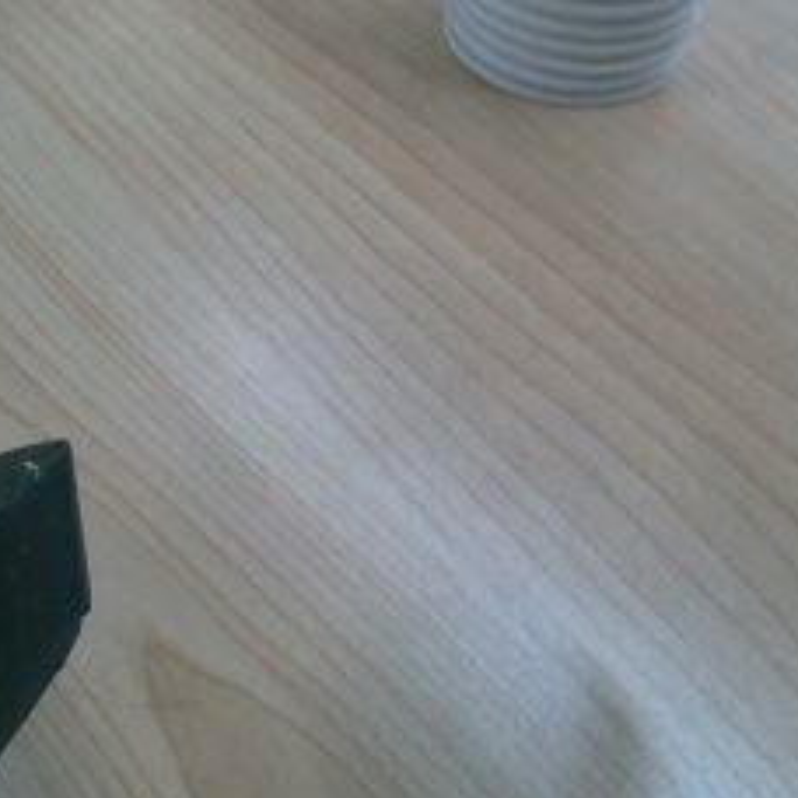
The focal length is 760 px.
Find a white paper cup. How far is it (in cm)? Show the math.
Pixel: (561, 50)
Edge pixels: (453, 52), (680, 52)
Size in the image = 680 - 453 = 227 px
Physical size: about 6.3 cm
Distance = focal length * physical size / size in the image = 760 * 6.3 / 227 = 21.1 cm
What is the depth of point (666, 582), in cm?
14.4
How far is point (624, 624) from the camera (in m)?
0.139
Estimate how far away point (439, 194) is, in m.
0.194
